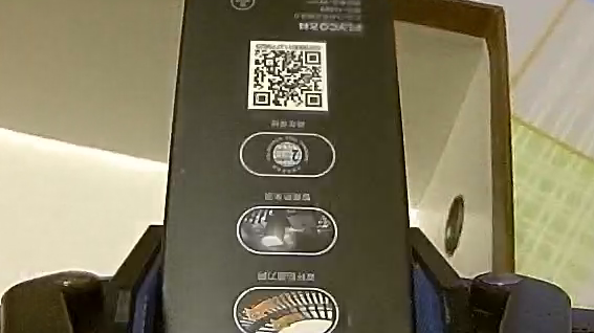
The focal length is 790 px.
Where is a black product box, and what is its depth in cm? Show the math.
Location: (287, 270)
Edges: (166, 206), (407, 206)
Span in the image = 407 - 166 = 241 px
Physical span ≈ 3.8 cm
Depth = focal length × physical span / span in the image = 790 × 3.8 / 241 = 12.5 cm
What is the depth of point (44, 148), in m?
0.323
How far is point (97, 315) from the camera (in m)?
0.098
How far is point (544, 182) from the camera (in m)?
0.341
